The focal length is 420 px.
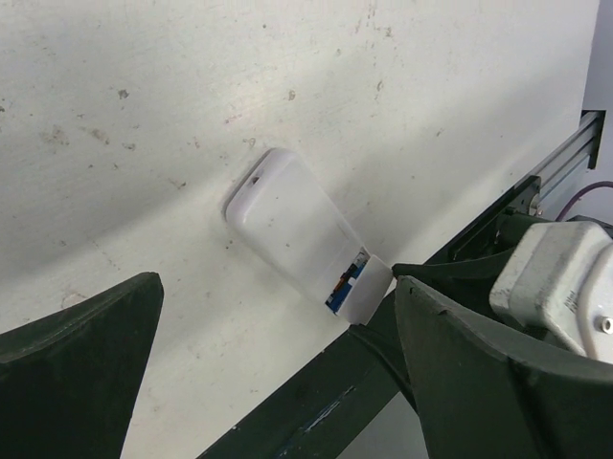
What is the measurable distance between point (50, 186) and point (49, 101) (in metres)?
0.03

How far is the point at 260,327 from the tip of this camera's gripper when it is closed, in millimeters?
131

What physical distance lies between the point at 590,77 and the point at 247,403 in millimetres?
654

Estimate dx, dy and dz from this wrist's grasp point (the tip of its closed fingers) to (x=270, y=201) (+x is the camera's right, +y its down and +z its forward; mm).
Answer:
(-9, -34, 74)

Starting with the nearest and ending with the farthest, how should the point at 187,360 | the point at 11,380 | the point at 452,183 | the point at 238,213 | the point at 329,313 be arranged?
1. the point at 11,380
2. the point at 238,213
3. the point at 187,360
4. the point at 329,313
5. the point at 452,183

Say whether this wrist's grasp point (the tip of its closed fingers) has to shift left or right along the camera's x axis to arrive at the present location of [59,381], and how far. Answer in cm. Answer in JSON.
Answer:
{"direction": "left", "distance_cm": 4.1}

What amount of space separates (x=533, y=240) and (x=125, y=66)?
178mm

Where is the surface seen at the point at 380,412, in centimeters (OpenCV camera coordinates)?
(7.5, 18.6, 41.9)

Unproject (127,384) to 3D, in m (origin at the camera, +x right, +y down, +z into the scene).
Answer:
(-0.052, 0.045, 0.118)

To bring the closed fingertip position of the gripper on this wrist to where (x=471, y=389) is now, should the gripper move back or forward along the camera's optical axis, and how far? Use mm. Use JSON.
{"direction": "back", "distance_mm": 62}

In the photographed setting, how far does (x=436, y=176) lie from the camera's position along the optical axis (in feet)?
1.20

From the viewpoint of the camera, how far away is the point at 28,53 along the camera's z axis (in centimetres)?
14.8

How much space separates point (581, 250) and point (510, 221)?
1.115 ft

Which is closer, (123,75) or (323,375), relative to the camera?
(123,75)

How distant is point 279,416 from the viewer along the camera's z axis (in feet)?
1.02

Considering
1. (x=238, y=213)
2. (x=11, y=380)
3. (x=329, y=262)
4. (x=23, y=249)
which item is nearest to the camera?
(x=11, y=380)

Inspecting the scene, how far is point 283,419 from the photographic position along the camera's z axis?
31.6 centimetres

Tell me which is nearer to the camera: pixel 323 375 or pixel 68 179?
pixel 68 179

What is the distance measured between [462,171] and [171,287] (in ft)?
0.95

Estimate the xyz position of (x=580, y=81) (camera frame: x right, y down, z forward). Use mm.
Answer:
(346, -187, 533)

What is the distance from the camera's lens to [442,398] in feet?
0.34

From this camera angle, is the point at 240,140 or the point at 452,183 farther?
the point at 452,183

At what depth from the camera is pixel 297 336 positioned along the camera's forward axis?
298 mm

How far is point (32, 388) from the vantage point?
74 millimetres

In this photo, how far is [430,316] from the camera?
11.2 centimetres

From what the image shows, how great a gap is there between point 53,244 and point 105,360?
9.2cm

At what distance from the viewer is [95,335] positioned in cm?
9.7
